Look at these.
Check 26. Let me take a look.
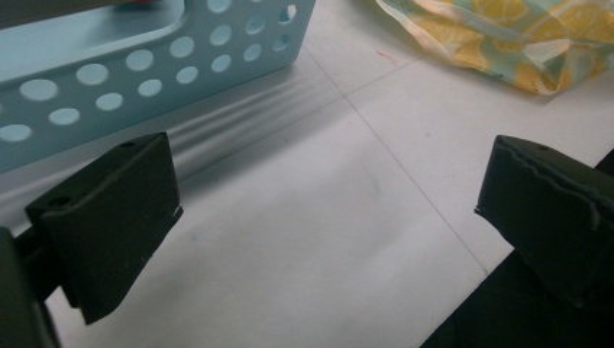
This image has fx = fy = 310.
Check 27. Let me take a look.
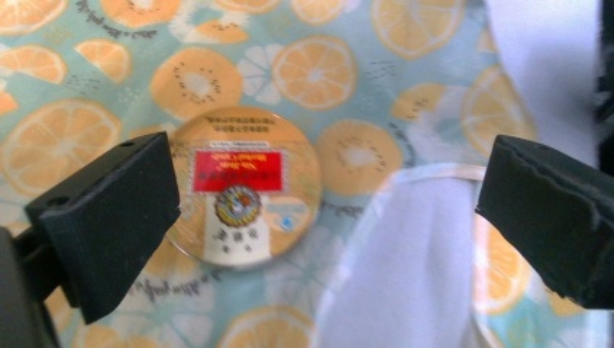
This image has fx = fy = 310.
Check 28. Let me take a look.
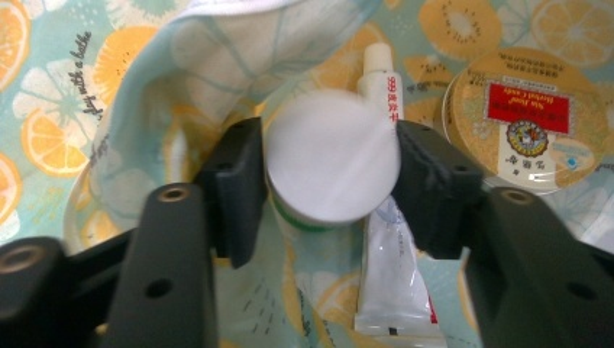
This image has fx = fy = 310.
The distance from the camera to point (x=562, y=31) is 182 millimetres.
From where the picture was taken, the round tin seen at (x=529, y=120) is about 141 millimetres away.
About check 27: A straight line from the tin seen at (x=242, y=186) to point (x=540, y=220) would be 100 millimetres long.
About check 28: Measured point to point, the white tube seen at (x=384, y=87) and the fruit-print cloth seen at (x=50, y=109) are 155 millimetres apart.
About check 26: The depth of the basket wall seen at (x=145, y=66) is 108 millimetres.
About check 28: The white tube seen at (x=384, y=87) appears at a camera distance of 146 millimetres.
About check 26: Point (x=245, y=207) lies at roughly 130 millimetres from the camera.
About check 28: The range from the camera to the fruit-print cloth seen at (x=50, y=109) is 144 millimetres.
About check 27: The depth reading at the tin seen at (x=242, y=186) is 130 millimetres.
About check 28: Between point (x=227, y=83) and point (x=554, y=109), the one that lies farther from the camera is point (x=554, y=109).
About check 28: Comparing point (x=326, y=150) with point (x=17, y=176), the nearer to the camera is point (x=326, y=150).
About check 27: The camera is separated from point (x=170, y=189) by 84 millimetres.
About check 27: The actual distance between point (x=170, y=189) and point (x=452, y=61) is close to 152 millimetres.
